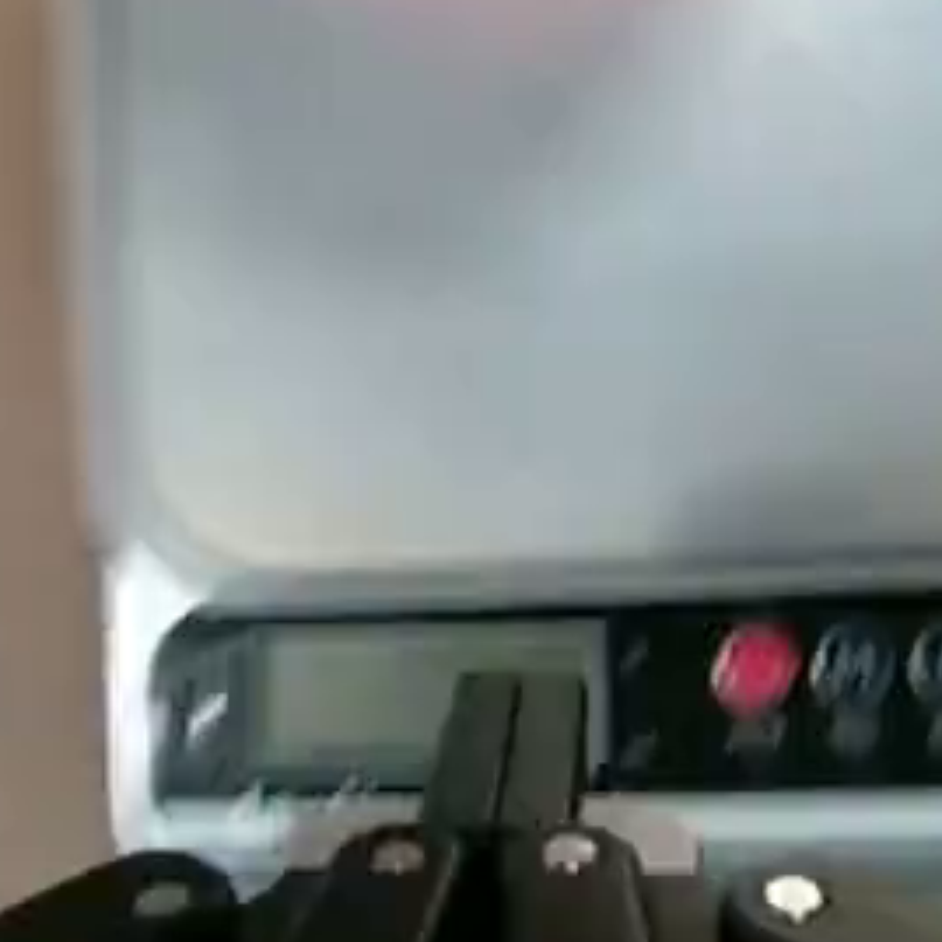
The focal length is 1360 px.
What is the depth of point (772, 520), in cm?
19.3
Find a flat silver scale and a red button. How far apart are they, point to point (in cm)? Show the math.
Flat silver scale: pixel (593, 204), depth ≈ 19.2 cm
Red button: pixel (754, 667), depth ≈ 20.7 cm
Offset in the image plane ≈ 7.3 cm
Depth offset = 20.7 − 19.2 = 1.5 cm
Straight-line distance = √(offset in the image plane² + depth offset²) = √(7.3² + 1.5²) = 7.5 cm
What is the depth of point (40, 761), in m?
0.226
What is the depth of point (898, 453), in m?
0.192
